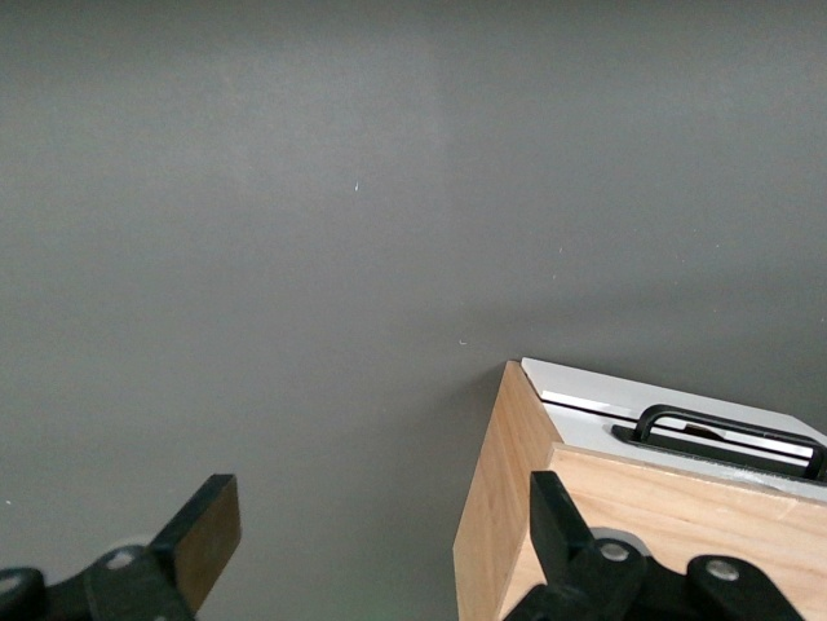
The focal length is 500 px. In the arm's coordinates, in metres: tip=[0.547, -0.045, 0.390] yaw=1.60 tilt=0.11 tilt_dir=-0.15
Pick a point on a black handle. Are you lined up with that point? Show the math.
Black handle: pixel (664, 413)
Where the gripper would land: (415, 301)
Offset right in the picture: about 0.209 m
Offset up in the picture: about -0.071 m
Picture right, in the arm's axes = (cos(yaw), sin(yaw)) = (cos(1.60), sin(1.60)) = (-0.029, 1.000)
Picture up, in the arm's axes = (-sin(yaw), cos(yaw)) = (-1.000, -0.029)
Move = offset right * picture right + offset up * picture up = 0.209 * (-0.029, 1.000) + (-0.071) * (-1.000, -0.029) = (0.065, 0.211) m
Target = tip + move = (0.547, -0.045) + (0.065, 0.211) = (0.612, 0.166) m
Length of the move = sqrt(0.065^2 + 0.211^2) = 0.221 m
Lined up (within 0.02 m)? 0.221 >= 0.02, so no
